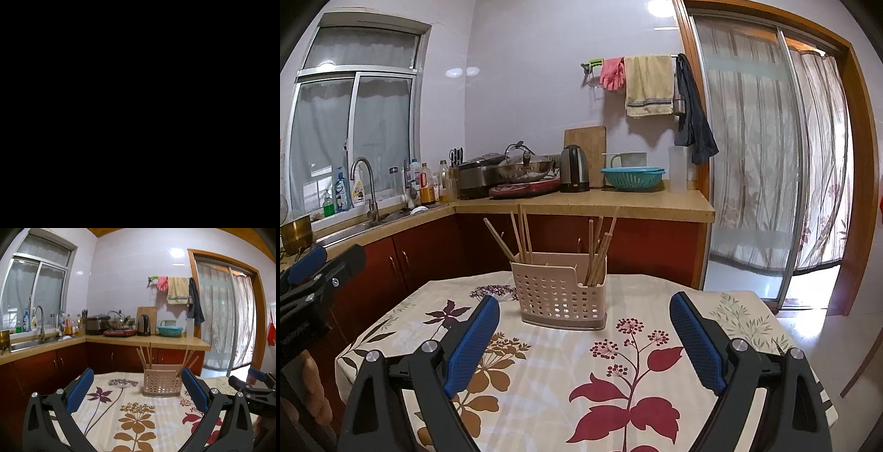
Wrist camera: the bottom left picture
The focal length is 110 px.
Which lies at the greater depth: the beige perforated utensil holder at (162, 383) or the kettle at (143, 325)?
The kettle is the farther one.
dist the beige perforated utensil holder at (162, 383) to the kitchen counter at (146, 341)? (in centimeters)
It's about 44 cm.
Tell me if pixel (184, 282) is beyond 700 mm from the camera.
Yes
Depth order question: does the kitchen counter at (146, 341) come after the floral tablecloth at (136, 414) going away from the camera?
Yes
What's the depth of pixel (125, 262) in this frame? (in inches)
About 53 in from the camera.
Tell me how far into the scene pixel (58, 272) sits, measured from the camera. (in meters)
Depth: 1.12 m.
